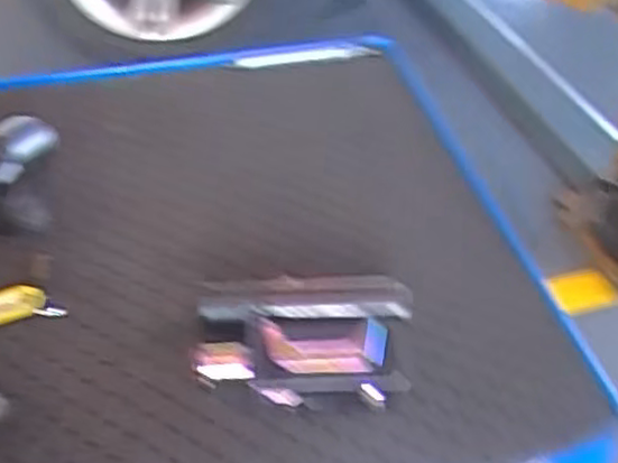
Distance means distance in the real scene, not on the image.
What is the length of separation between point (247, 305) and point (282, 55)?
0.35 m

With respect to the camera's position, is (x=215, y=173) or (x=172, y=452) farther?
(x=215, y=173)

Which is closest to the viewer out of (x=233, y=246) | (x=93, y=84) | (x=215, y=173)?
(x=233, y=246)

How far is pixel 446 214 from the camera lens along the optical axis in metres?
0.62

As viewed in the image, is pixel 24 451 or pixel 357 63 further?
pixel 357 63

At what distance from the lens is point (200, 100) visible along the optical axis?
2.309 feet

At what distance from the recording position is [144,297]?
0.52 meters

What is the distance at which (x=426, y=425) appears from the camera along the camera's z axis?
45.4 cm

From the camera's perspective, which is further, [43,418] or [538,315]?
[538,315]

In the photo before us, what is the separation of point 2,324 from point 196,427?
0.518 feet

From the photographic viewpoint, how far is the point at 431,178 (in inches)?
25.02

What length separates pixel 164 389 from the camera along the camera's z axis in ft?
1.53

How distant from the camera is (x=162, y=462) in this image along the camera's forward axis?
0.43 meters

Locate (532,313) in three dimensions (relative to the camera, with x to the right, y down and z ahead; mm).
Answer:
(150, 55, 523)

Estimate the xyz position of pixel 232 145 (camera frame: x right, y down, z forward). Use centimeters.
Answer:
(-6.4, -7.3, 64.9)

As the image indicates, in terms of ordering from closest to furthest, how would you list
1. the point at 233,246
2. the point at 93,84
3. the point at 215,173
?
the point at 233,246
the point at 215,173
the point at 93,84

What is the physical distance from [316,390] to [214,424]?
0.204ft

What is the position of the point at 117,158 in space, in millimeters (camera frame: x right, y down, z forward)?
(-162, -62, 648)

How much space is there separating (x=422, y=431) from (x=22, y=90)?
51.8 centimetres

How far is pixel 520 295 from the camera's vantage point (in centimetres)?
53.8

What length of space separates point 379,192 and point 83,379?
281mm

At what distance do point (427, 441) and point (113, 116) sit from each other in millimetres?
416

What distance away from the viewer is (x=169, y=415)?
453 mm
